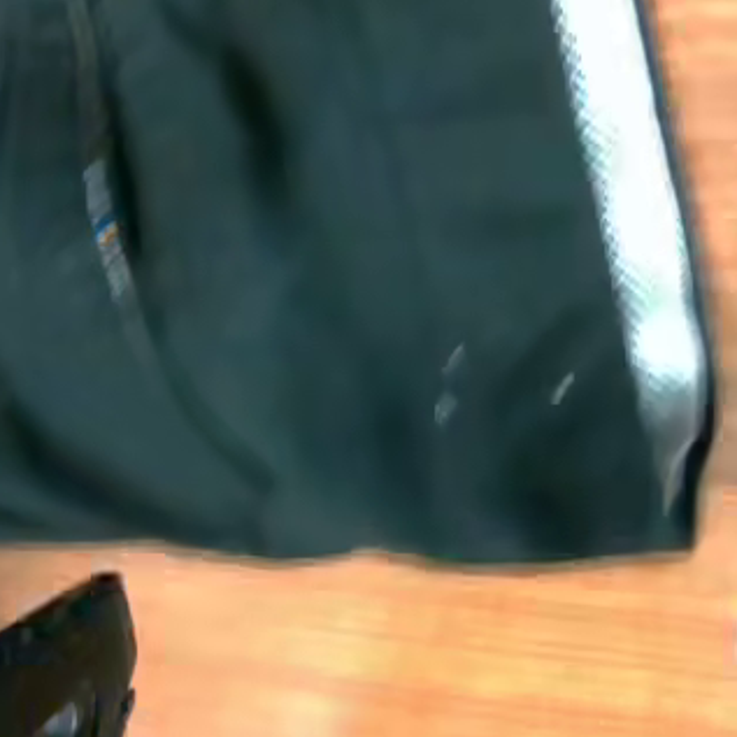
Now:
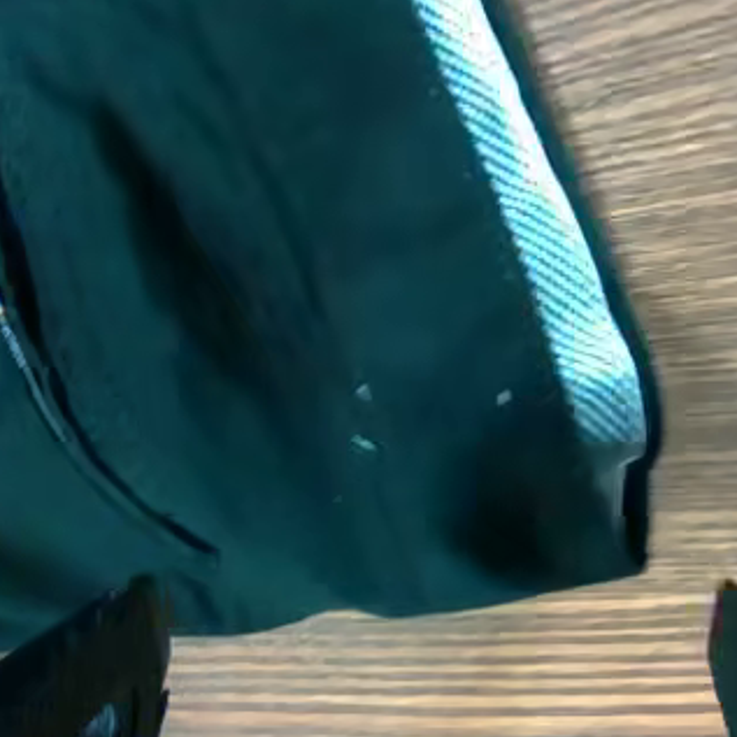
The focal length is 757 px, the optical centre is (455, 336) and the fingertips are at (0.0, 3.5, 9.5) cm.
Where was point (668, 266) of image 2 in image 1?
[734, 271]
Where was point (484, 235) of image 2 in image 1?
[585, 239]
